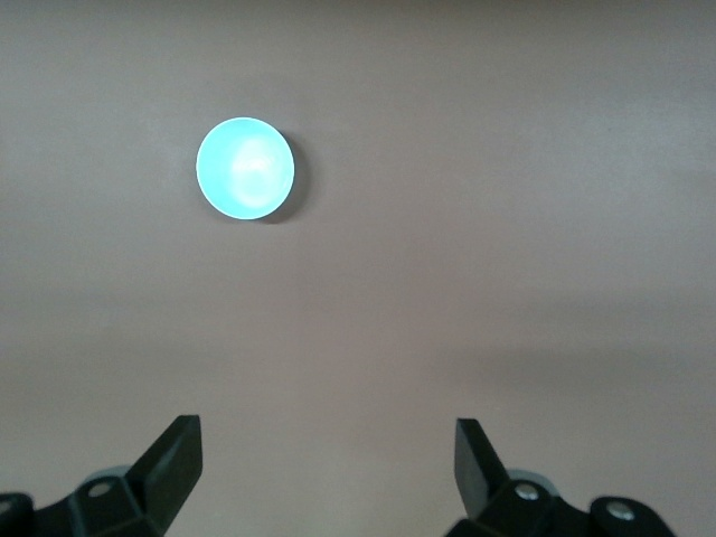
Question: the light blue bowl, width
Answer in inches. Number only.
Answer: 4.7

